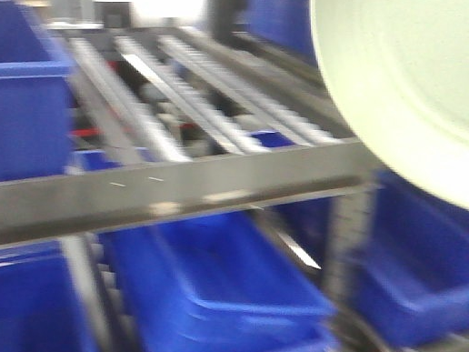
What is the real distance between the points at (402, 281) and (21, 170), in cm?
111.2
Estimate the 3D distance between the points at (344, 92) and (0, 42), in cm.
87.1
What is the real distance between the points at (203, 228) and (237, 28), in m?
0.82
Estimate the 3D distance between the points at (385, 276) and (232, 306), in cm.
69.6
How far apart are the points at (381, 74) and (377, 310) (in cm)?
93.8
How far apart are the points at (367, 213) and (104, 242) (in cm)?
90.9
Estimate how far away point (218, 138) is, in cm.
84.5
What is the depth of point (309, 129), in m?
0.96
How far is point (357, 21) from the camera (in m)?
0.25
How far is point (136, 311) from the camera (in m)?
0.89
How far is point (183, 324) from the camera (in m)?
0.80
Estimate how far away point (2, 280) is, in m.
1.06
